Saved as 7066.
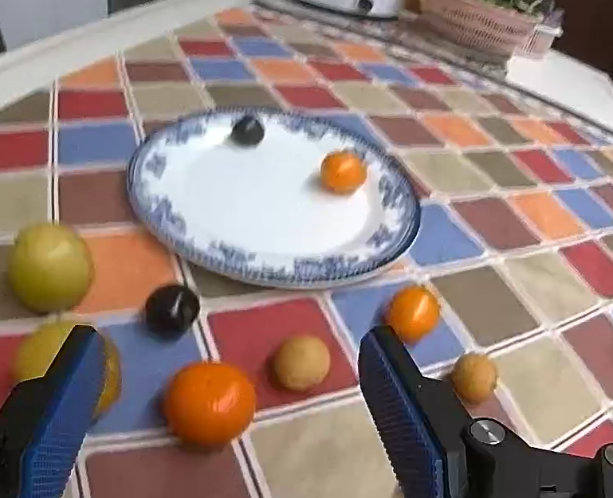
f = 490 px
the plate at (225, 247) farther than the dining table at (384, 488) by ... 88 millimetres
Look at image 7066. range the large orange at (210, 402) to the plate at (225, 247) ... 124 millimetres
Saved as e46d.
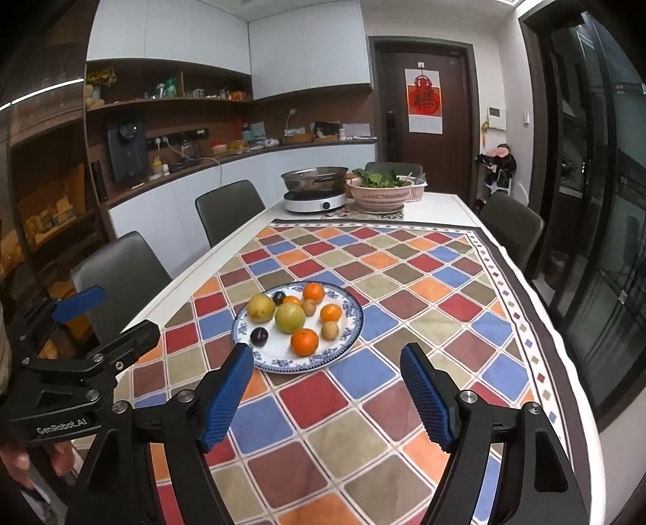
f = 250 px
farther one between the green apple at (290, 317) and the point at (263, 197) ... the point at (263, 197)
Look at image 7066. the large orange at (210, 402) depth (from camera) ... 195 millimetres
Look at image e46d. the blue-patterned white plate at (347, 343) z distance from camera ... 344 millimetres
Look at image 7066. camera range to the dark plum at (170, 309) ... 239 millimetres
